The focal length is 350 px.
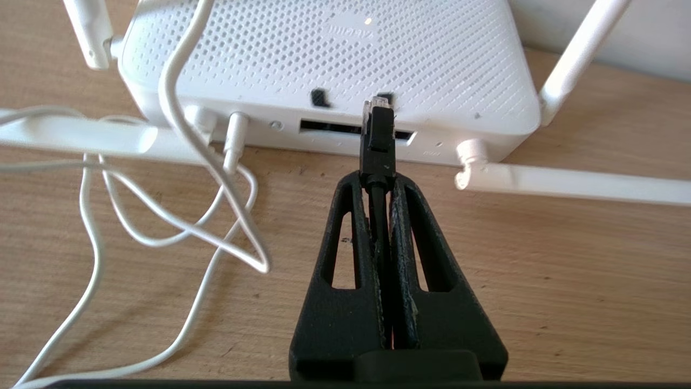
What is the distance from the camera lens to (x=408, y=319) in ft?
0.244

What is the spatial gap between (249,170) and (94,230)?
0.069 metres

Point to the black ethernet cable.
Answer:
[379,215]

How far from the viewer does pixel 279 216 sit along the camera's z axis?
0.165 m

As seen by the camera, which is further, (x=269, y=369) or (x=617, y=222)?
(x=617, y=222)

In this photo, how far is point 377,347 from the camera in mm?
69

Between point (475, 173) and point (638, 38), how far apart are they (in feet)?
0.655

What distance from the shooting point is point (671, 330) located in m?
0.171

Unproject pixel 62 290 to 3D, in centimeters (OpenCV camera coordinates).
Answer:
(-11.1, 3.6, 13.6)

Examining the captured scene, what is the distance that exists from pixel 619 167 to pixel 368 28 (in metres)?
0.175

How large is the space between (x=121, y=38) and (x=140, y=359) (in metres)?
0.140

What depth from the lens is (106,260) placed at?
14.4cm

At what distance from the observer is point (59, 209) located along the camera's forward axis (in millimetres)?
149

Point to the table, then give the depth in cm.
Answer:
[569,248], 18.4 cm

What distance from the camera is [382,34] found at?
0.181 m

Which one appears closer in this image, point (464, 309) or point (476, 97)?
point (464, 309)

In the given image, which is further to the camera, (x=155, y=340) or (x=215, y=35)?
(x=215, y=35)

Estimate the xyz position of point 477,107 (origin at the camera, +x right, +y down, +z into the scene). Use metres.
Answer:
(0.063, -0.044, 0.169)

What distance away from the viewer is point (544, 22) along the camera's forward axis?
0.241m
